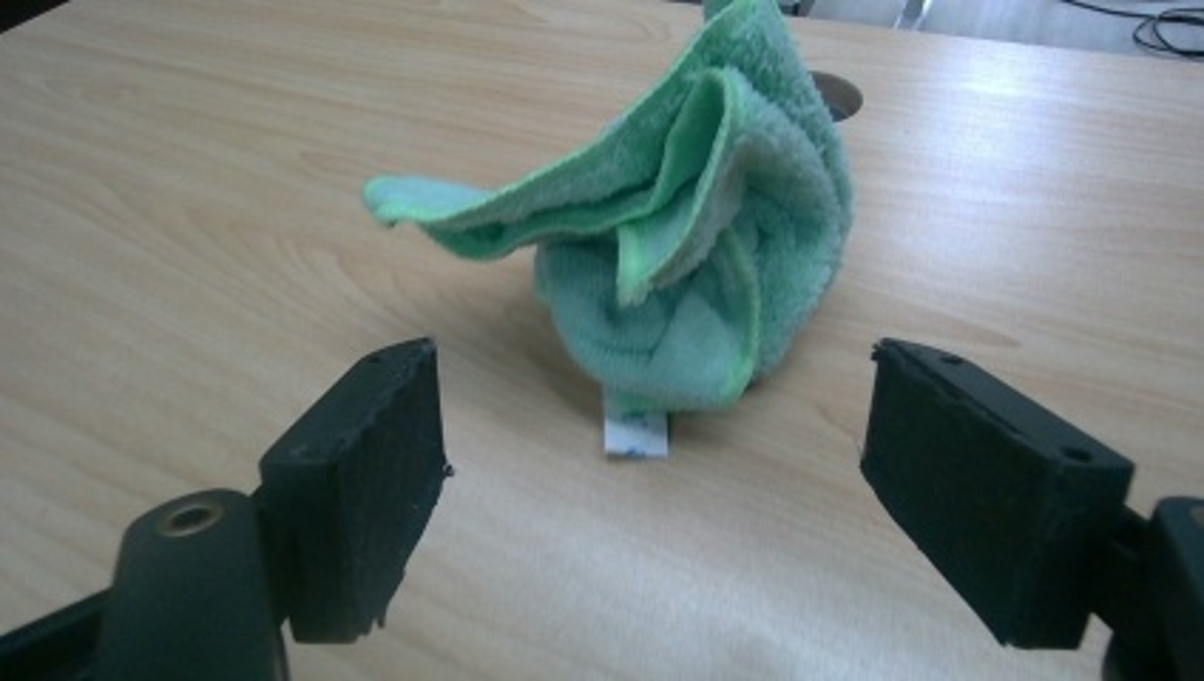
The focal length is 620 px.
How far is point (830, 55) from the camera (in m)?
0.336
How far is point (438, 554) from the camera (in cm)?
17.9
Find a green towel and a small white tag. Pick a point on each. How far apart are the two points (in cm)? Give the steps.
Green towel: at (688, 219), depth ≈ 16.0 cm
Small white tag: at (637, 429), depth ≈ 19.9 cm
Difference across the image ≈ 6.1 cm
Depth difference = 19.9 - 16.0 = 3.9 cm
Straight-line distance = √(difference across the image² + depth difference²) = √(6.1² + 3.9²) = 7.2 cm
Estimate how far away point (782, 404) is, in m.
0.202
